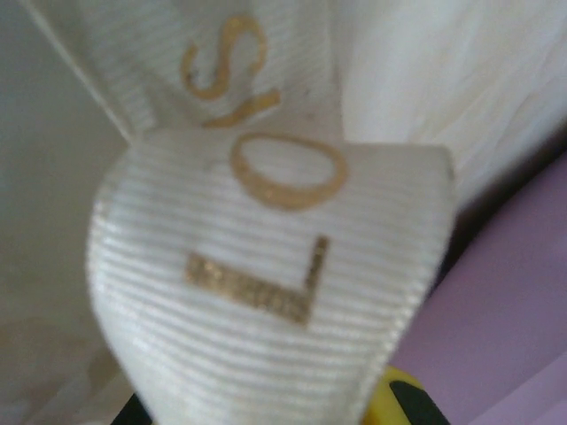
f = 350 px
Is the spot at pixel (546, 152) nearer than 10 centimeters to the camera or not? no
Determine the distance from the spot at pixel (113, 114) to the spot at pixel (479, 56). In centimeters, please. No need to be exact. about 6 centimeters
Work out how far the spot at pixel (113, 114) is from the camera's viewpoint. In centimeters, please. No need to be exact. about 3 centimeters
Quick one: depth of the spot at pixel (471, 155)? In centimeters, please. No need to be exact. about 9 centimeters
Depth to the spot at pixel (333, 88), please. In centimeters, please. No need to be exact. about 5 centimeters
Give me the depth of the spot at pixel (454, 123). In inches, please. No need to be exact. about 3 inches
